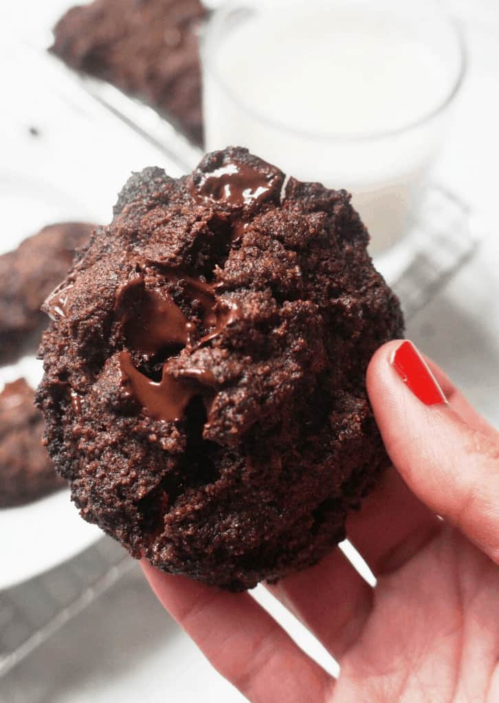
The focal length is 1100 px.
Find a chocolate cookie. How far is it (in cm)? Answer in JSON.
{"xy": [221, 370], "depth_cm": 21.3}
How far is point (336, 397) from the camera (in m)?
0.235
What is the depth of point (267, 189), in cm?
23.4
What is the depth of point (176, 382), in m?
0.218
